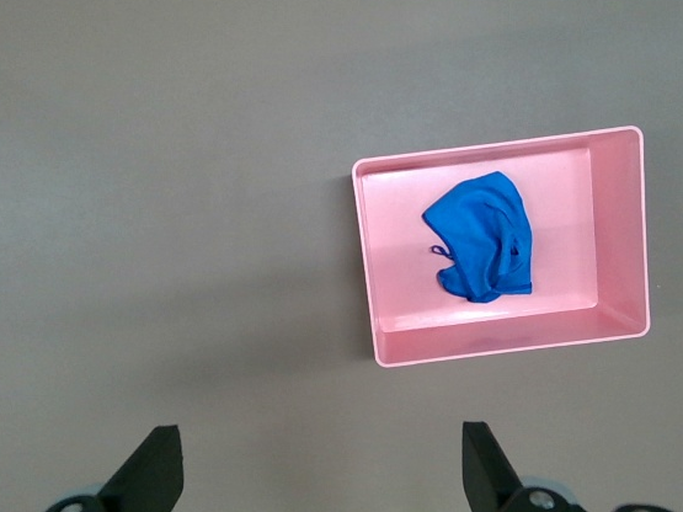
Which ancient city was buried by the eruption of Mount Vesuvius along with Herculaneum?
Pompeii was buried along with Herculaneum in AD 79.
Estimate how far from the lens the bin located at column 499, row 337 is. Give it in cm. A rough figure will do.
59cm.
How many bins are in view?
Just one.
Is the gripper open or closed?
The gripper is open.
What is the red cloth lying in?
The cloth is blue; it's in a pink bin.
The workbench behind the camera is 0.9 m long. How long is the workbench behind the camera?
The workbench is 0.9 m long.
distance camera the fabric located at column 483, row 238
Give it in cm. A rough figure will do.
60cm.
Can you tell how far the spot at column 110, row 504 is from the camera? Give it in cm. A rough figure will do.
11cm.
